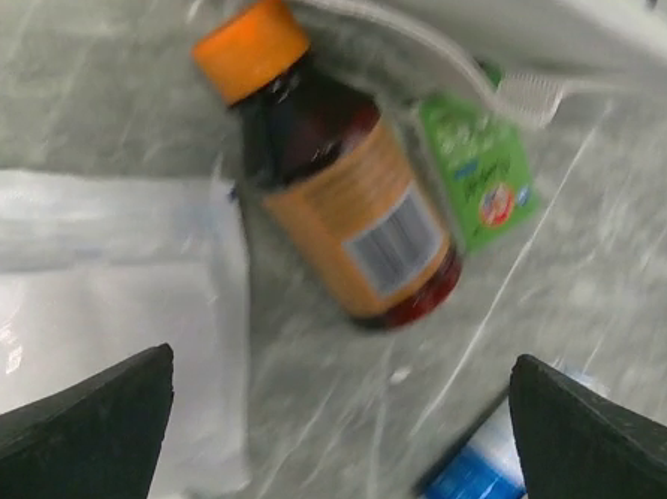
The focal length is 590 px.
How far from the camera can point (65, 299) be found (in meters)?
0.18

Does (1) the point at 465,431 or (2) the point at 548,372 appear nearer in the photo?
(2) the point at 548,372

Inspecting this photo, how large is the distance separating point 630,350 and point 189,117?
0.805 feet

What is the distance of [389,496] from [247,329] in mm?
110

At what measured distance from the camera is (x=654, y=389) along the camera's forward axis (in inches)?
12.27

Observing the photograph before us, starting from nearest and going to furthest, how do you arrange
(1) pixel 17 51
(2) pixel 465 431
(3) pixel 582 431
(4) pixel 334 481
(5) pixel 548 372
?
(3) pixel 582 431 < (5) pixel 548 372 < (1) pixel 17 51 < (4) pixel 334 481 < (2) pixel 465 431

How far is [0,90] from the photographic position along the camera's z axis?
0.16m

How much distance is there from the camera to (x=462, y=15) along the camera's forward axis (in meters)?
0.15

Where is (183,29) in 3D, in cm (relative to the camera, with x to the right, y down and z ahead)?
(-4.3, -6.3, 17.6)

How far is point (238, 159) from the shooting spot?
0.627ft

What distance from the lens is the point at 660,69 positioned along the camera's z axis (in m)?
0.15

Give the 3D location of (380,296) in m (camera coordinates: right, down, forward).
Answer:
(0.014, 0.014, 0.176)

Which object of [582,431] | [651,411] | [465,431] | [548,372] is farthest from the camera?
[651,411]

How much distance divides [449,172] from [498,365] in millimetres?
103

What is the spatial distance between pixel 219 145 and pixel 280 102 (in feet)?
0.12

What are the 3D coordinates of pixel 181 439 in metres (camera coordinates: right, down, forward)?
(-0.054, 0.068, 0.207)

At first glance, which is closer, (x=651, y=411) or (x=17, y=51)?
(x=17, y=51)

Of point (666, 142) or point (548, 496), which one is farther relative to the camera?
point (666, 142)

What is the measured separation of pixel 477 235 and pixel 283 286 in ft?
0.24

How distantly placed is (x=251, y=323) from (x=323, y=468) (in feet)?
0.24

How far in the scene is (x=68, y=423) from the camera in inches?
3.83

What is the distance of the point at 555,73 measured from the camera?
0.16 metres

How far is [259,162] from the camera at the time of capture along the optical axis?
0.537 feet
